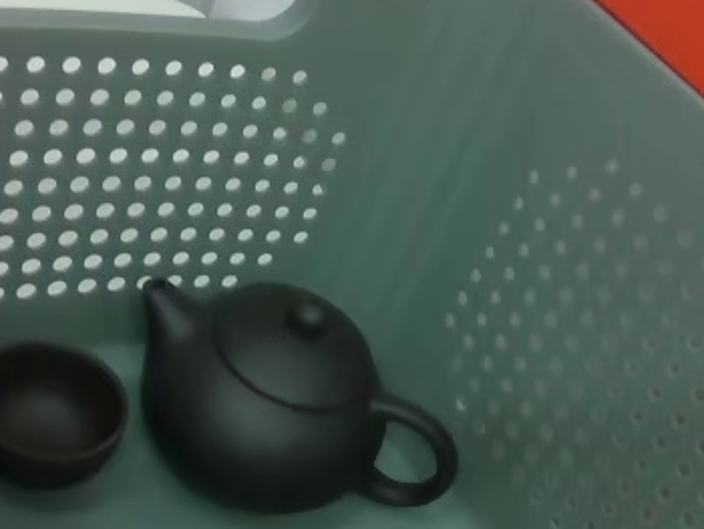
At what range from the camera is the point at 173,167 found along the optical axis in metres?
0.386

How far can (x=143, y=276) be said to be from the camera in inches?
16.31

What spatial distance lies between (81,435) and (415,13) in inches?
6.82

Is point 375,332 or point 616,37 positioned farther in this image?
point 375,332

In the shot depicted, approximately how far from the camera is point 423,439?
0.457 meters

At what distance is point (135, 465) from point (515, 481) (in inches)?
5.20

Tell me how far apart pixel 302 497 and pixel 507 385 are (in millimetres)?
81

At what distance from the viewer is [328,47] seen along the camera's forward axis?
0.379 metres

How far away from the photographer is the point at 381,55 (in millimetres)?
390

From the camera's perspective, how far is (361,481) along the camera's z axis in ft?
1.417

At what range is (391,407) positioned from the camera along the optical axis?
0.426m

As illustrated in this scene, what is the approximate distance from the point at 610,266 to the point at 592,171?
2.9 cm

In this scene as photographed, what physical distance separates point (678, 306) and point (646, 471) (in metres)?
0.054

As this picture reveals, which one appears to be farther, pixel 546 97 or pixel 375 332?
pixel 375 332

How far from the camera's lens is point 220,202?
1.335ft

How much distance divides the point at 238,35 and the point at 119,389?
12.3 centimetres

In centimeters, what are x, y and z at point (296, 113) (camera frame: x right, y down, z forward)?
(-1.8, -4.8, 39.3)

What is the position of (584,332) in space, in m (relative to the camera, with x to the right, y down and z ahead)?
(0.074, 0.022, 0.390)

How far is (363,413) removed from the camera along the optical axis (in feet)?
1.357

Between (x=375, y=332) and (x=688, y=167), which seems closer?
(x=688, y=167)

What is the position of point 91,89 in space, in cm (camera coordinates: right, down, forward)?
(-7.4, -5.0, 34.7)
